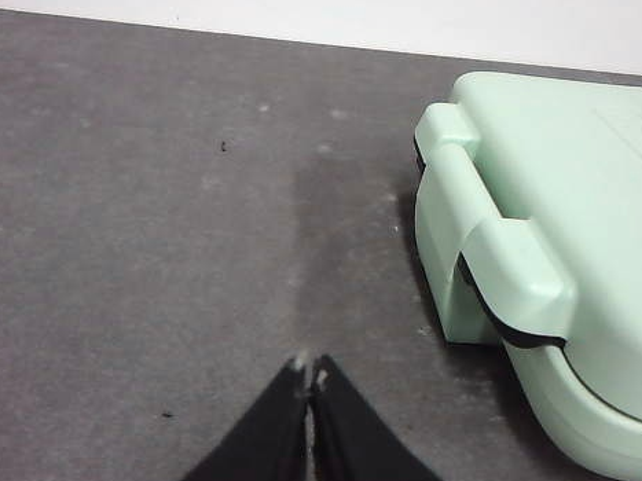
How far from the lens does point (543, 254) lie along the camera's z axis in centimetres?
23.9

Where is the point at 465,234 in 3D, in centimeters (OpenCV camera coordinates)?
(6.2, -0.3, 27.1)

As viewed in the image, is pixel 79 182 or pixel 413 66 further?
pixel 413 66

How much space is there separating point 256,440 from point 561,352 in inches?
6.75

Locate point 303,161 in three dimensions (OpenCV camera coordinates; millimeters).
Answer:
(-13, -57, 451)

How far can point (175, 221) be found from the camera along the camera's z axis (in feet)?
1.20

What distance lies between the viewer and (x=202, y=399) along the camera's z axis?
10.29 inches

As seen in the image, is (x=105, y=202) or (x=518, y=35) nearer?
(x=105, y=202)

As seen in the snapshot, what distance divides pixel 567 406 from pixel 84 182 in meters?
0.30

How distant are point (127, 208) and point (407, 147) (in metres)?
0.23

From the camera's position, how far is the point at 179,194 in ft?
1.28

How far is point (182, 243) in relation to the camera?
0.35 metres

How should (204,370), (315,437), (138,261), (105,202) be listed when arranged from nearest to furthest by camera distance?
(315,437) < (204,370) < (138,261) < (105,202)

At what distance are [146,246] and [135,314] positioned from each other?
55mm

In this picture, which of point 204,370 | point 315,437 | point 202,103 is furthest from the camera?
point 202,103

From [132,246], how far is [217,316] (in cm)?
7.3

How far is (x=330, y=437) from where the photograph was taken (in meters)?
0.09

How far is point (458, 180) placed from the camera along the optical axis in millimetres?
301

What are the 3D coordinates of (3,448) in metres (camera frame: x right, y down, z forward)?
(-0.117, 0.077, 0.231)

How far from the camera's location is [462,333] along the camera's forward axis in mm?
301

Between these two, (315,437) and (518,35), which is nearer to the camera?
(315,437)

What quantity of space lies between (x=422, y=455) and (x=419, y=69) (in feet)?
1.60

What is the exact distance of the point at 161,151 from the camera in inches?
17.12
